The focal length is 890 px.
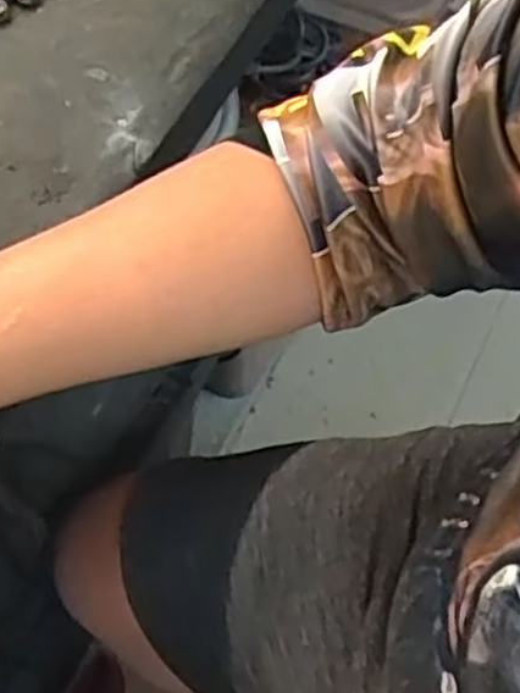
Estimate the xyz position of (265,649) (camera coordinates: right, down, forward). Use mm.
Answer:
(3, 195, 563)

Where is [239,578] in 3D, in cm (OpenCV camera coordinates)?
(-1.4, 15.3, 57.8)

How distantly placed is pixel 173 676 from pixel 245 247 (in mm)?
382

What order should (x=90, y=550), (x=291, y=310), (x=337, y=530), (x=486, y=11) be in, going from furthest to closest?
(x=90, y=550), (x=337, y=530), (x=291, y=310), (x=486, y=11)

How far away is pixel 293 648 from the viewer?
55.5 centimetres

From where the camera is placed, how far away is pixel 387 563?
1.759ft

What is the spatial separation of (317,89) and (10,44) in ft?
0.80

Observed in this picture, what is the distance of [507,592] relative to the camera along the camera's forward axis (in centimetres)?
37.0

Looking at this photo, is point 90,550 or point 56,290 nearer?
point 56,290

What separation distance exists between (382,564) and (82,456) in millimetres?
337

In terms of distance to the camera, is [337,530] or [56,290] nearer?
[56,290]

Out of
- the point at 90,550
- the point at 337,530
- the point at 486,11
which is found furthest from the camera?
the point at 90,550

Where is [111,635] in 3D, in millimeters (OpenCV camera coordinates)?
(-114, 221, 665)

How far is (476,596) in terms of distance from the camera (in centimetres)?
38.5

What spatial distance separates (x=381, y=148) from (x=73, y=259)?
0.14 metres

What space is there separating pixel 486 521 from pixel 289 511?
0.663 ft

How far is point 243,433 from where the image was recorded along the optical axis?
48.20 inches

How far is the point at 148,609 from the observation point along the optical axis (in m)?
0.62

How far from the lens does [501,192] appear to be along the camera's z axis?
36.2 centimetres

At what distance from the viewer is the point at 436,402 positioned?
1.27 m

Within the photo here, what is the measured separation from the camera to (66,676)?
977 millimetres

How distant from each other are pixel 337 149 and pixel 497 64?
79 millimetres
